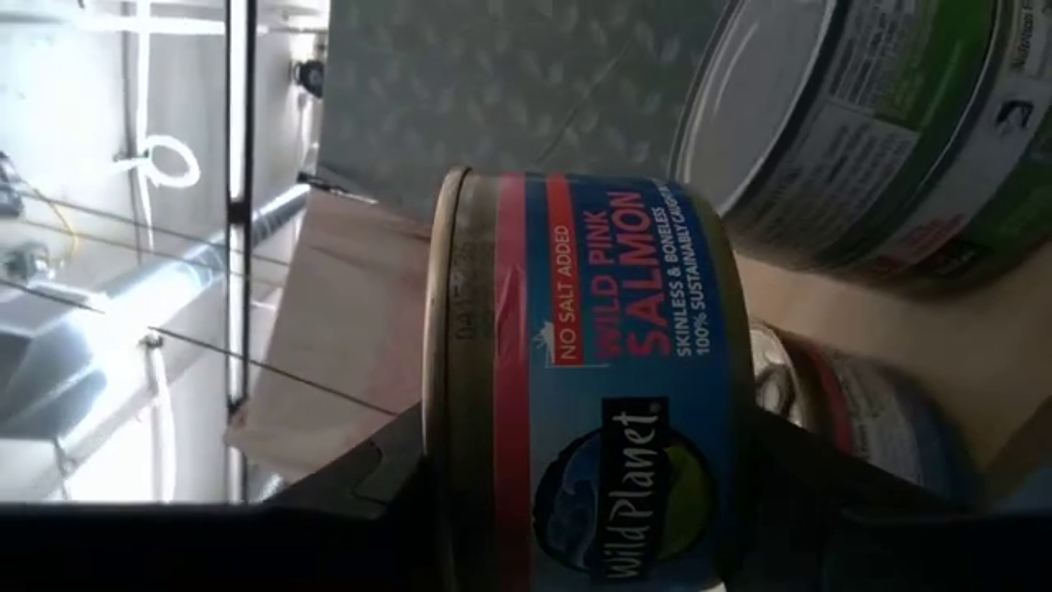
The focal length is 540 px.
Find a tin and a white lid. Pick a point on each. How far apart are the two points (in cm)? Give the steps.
Tin: pixel (589, 362), depth ≈ 7.5 cm
White lid: pixel (768, 43), depth ≈ 13.0 cm
Offset in the image plane ≈ 8.7 cm
Depth offset = 13.0 - 7.5 = 5.5 cm
Straight-line distance = √(offset in the image plane² + depth offset²) = √(8.7² + 5.5²) = 10.3 cm
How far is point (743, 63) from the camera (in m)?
0.143
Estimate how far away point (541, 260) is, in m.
0.080
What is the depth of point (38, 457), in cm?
248.9
